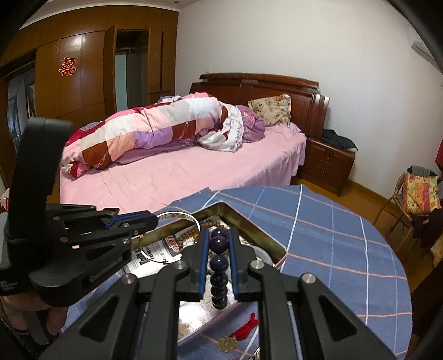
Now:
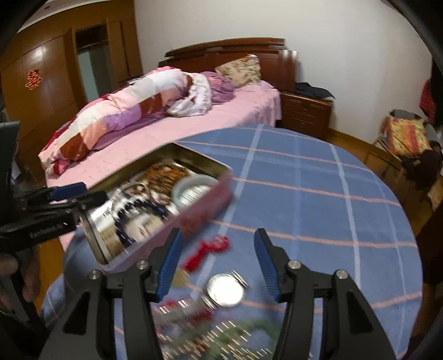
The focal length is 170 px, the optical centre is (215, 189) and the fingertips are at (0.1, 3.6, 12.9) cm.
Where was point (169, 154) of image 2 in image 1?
[218, 212]
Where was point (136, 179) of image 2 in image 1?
[182, 234]
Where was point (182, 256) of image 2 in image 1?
[233, 325]
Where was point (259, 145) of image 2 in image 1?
[300, 214]
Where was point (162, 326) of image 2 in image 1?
out of view
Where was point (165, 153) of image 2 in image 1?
[214, 210]
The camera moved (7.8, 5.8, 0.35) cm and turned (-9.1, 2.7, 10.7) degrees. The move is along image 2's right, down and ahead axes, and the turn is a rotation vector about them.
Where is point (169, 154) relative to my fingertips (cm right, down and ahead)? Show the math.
In image 1: (218, 212)
Lens distortion: small
With the camera's turn undone = (218, 212) rotated by (9.1, -2.7, -10.7) degrees = (212, 185)
Parallax in x = 212 − 169 = 43 px
Pixels from centre = 212 − 215 = -3 px
Depth = (focal length × move right − pixels from centre × move ahead) ÷ parallax = (170 × 7.8 − (-3) × 0.35) ÷ 43 = (1326 − (-1.05)) ÷ 43 = 1327.05 ÷ 43 = 30.9 cm
Right of the camera ≈ -8.8 cm
Down from the camera ≈ -6.6 cm
From the fingertips = (right, down, depth) − fingertips = (-8.8, -6.6, 30.9) − (0.1, 3.6, 12.9) = (-8.9, -10.2, 18.0) cm
Would the fingertips close on that exact spot? no
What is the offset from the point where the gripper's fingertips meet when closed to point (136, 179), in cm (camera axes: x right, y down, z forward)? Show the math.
In image 1: (182, 234)
Lens distortion: too large to triangulate
Estimated depth ≈ 27.4 cm
Right of the camera ≈ -13.8 cm
Down from the camera ≈ -1.7 cm
From the fingertips = (right, down, depth) − fingertips = (-13.8, -1.7, 27.4) − (0.1, 3.6, 12.9) = (-13.9, -5.3, 14.5) cm
Would the fingertips close on that exact spot? no
